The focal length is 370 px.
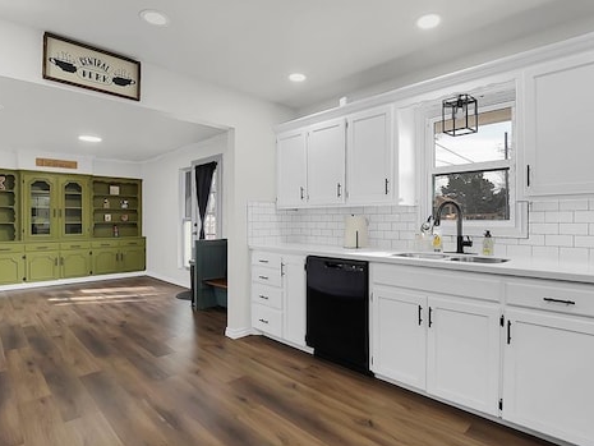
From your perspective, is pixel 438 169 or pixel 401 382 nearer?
pixel 401 382

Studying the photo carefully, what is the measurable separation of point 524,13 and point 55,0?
2.90m

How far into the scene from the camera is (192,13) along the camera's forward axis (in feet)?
7.88

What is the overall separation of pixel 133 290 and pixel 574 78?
654 cm

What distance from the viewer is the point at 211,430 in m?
2.19

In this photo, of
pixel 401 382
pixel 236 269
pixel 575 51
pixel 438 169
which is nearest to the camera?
pixel 575 51

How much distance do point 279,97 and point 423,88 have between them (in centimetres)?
170

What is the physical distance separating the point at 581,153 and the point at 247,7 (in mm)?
2200

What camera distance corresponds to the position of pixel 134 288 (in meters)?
6.70

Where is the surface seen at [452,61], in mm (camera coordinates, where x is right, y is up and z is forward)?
(1284, 1320, 2927)

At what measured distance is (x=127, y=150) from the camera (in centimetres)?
680

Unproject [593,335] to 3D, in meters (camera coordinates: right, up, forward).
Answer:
(1.46, -0.55, 1.72)

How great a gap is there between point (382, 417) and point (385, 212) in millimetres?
1794

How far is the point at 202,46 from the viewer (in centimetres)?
285

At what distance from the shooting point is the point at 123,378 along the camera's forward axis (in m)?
2.93

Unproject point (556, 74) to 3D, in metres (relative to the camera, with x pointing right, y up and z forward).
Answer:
(1.58, 0.90, 2.12)

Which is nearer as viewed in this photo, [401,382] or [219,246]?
[401,382]

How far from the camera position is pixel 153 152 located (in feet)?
23.2

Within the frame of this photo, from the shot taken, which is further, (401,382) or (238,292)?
(238,292)

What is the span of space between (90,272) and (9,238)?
1.47 meters

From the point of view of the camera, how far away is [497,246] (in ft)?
8.75

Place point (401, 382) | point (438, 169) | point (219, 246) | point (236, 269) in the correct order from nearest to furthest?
1. point (401, 382)
2. point (438, 169)
3. point (236, 269)
4. point (219, 246)

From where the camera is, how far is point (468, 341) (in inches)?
85.5
